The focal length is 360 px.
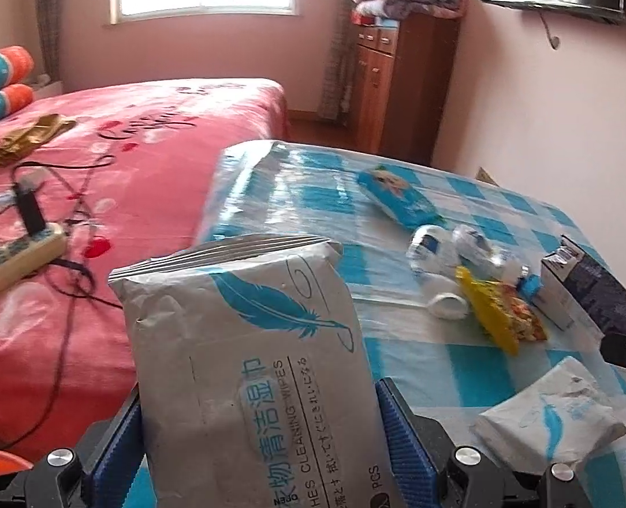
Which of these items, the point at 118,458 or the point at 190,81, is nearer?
the point at 118,458

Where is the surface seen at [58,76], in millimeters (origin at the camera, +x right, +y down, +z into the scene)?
(-2015, -1574, 2114)

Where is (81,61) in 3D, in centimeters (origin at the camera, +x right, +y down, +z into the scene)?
(-180.0, -166.6, 213.5)

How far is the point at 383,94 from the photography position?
64.22 inches

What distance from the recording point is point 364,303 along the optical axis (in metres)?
0.28

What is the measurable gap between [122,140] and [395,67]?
49.74 inches

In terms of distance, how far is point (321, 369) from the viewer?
0.10m

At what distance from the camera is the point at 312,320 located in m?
0.11

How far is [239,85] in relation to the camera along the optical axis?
1445mm

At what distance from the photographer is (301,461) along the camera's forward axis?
87mm

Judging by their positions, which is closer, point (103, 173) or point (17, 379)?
point (17, 379)

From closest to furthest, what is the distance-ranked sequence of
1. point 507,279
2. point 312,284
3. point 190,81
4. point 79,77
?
point 312,284
point 507,279
point 190,81
point 79,77

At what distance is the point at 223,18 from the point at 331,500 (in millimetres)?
2859

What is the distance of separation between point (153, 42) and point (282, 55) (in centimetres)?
100.1

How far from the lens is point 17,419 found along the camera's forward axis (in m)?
0.25

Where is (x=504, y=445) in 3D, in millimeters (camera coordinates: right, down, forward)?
(128, 116, 179)

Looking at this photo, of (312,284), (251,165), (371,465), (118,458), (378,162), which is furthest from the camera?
(378,162)

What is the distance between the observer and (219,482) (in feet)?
0.26

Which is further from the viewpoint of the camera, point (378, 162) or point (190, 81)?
point (190, 81)

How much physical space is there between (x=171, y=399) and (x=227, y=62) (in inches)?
110.35

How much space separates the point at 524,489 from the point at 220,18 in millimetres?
2881

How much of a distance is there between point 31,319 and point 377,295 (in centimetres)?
38.1

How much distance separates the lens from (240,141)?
2.632 feet
